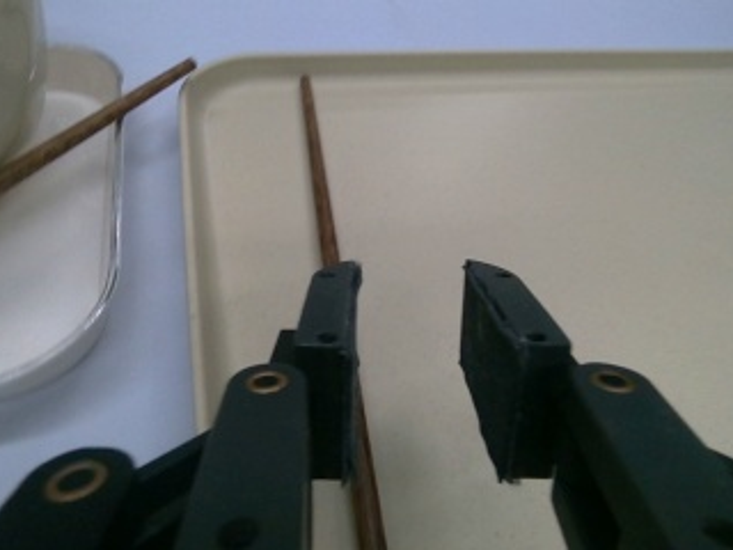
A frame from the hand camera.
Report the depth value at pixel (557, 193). Looks like 20.0 cm.
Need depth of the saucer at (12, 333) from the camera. The camera is 13.1 cm from the saucer at (12, 333).
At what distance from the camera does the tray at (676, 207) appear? About 20.6 cm.
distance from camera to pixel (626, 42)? I'd say 30.9 cm.
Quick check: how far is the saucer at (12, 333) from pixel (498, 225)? That's roughly 15.6 cm.
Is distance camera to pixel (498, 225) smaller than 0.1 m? no
